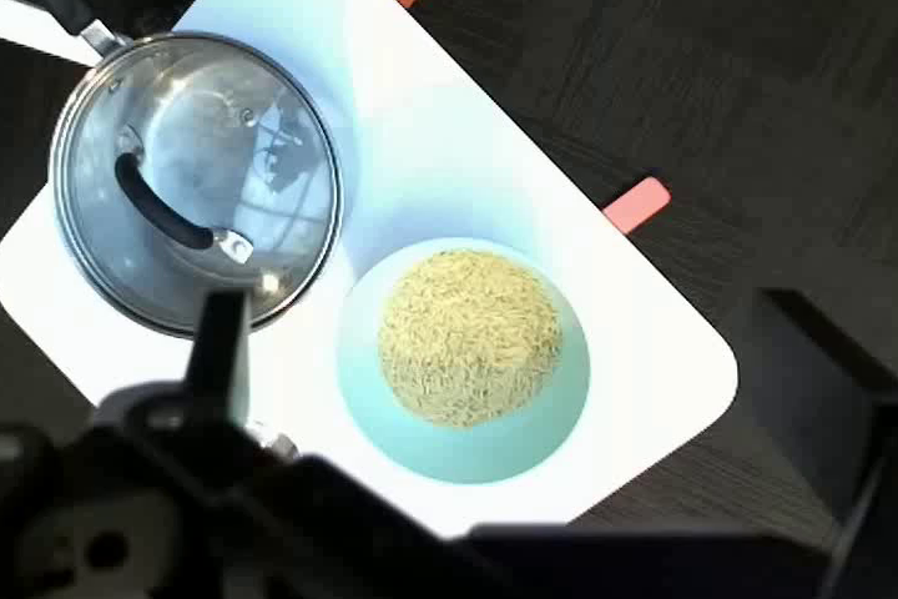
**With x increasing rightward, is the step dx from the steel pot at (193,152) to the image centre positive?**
yes

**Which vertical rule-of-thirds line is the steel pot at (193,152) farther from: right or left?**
right

